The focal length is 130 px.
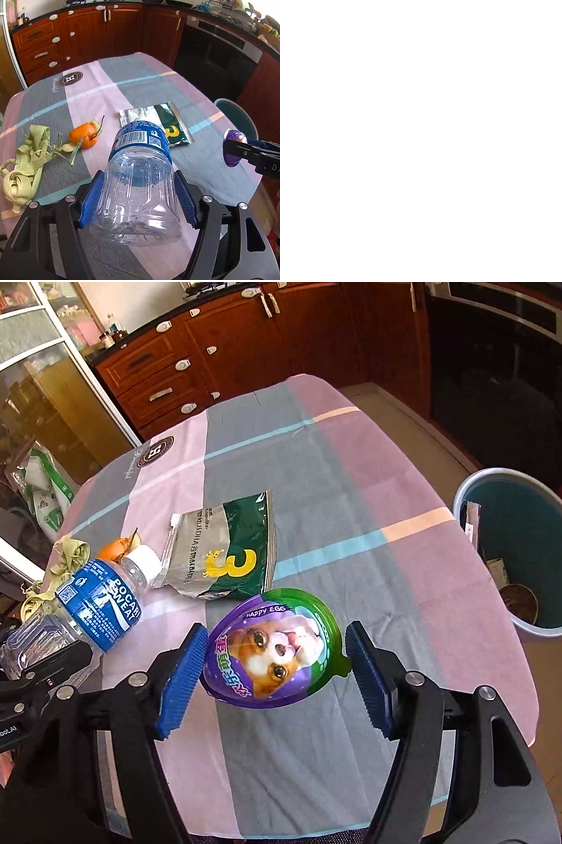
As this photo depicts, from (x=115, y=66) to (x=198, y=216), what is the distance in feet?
1.44

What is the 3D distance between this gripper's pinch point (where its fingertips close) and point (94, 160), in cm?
10.3

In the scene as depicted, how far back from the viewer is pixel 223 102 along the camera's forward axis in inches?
17.08

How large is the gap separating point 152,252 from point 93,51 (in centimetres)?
134.6

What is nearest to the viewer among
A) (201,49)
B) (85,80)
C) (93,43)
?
(85,80)

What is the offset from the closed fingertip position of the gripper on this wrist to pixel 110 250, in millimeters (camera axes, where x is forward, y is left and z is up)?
(2, 38, -119)

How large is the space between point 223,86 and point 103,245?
959mm

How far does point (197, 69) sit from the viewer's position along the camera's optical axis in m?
0.81

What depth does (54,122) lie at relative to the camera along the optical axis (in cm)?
23.8

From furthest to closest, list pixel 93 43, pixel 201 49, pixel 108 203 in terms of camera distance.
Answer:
pixel 93 43 → pixel 201 49 → pixel 108 203

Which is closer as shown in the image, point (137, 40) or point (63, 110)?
point (63, 110)

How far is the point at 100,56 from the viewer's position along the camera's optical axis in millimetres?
1036

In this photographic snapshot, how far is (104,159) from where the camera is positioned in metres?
0.21

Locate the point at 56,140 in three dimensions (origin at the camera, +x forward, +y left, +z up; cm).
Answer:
(21.7, 15.8, -0.1)

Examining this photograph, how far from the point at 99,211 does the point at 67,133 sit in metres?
0.20

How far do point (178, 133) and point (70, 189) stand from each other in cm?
21.2

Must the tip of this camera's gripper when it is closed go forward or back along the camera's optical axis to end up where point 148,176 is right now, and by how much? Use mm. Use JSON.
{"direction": "back", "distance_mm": 34}

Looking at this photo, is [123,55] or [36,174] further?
[123,55]

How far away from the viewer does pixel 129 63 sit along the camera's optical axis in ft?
1.31

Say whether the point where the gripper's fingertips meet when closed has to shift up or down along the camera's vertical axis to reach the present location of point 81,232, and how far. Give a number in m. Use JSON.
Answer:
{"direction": "down", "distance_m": 0.096}

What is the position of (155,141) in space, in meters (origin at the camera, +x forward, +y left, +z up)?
(0.120, -0.014, -0.001)

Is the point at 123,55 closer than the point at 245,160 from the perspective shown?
No

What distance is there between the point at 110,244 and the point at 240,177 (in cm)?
26.7

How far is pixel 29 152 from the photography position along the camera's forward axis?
0.18 metres

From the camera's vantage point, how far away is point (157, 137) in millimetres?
125

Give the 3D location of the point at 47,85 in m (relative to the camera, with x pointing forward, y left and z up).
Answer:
(0.311, 0.283, 0.167)

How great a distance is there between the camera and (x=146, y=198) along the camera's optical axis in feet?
0.28
